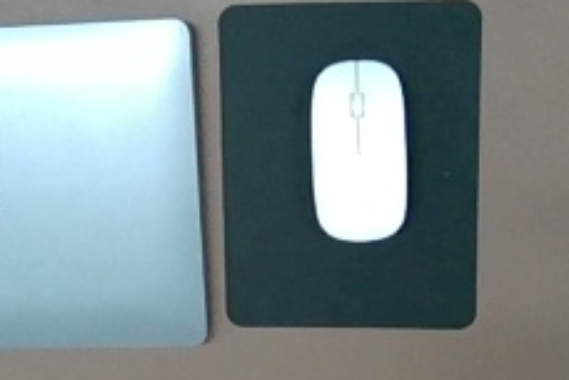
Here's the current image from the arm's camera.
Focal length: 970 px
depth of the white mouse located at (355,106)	59.4 centimetres
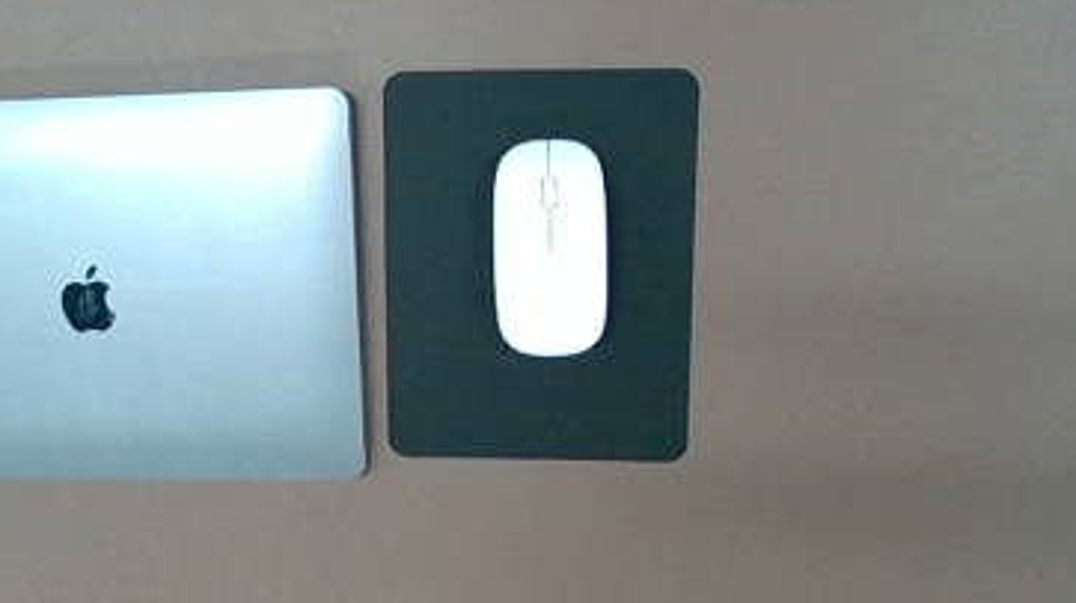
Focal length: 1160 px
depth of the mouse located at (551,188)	58.9 centimetres
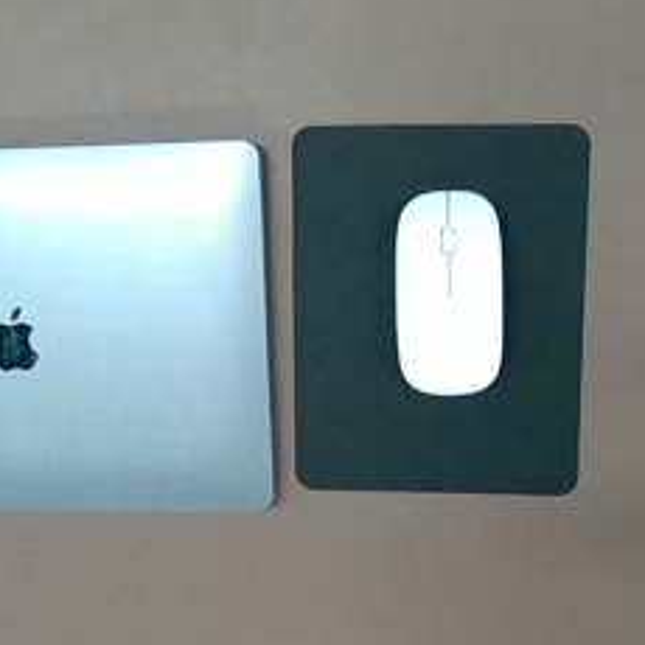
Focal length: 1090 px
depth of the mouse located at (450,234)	58.9 centimetres
